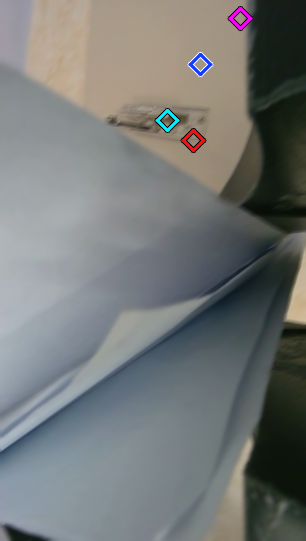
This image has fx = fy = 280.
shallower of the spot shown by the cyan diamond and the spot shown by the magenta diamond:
spot shown by the magenta diamond
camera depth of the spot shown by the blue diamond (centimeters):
30
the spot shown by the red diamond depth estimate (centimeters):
32
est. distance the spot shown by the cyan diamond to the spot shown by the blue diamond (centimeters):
7
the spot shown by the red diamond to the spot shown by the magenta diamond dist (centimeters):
12
